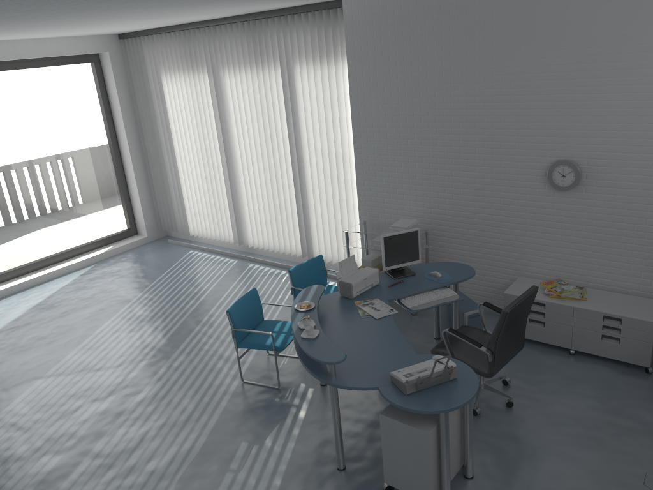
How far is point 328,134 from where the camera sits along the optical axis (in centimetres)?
655

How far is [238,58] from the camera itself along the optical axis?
7.02 metres

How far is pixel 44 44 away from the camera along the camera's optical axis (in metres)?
7.55

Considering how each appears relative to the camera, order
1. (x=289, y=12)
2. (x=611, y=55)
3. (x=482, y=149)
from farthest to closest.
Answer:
(x=289, y=12)
(x=482, y=149)
(x=611, y=55)

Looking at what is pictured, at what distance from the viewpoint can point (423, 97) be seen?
5598 millimetres

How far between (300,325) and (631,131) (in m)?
3.08

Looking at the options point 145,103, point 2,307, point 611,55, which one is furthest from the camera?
point 145,103

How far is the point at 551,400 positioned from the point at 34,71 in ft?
25.0

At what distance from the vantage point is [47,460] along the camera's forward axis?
170 inches

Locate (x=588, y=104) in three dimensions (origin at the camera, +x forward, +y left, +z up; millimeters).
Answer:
(4697, -2174, 1163)

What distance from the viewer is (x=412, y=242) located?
5.02 metres

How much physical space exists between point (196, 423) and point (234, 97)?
14.2 feet

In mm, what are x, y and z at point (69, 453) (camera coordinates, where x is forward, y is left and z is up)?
(4374, 1985, -1610)

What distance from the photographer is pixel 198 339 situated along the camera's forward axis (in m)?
5.93

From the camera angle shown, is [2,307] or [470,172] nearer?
[470,172]

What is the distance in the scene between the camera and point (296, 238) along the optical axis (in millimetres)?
7438

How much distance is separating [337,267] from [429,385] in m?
3.99

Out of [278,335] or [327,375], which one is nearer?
[327,375]

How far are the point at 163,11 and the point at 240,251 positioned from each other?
392cm

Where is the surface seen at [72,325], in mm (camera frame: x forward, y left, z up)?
(6537, 2937, -932)

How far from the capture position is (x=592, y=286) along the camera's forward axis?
5165 mm

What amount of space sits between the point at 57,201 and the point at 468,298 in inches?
244
